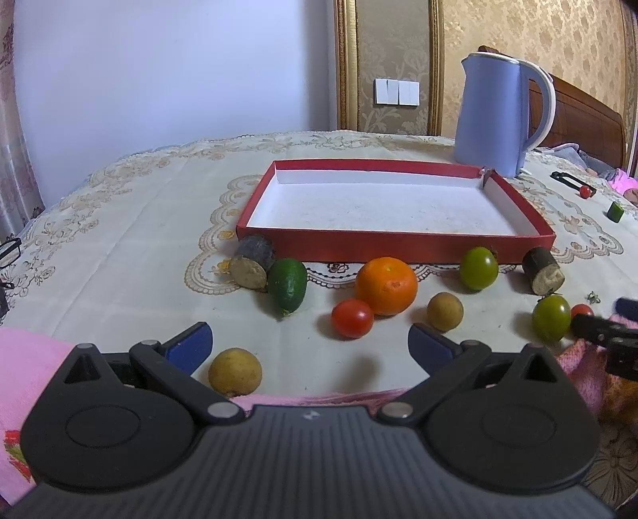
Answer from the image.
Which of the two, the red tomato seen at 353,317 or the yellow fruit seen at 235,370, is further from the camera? The red tomato
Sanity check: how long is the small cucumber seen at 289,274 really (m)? 0.040 m
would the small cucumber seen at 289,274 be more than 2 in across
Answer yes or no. No
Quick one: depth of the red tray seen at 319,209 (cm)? 33.1 cm
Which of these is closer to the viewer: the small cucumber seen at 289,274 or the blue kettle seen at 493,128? The small cucumber
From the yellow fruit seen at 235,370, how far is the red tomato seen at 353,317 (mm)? 76 mm
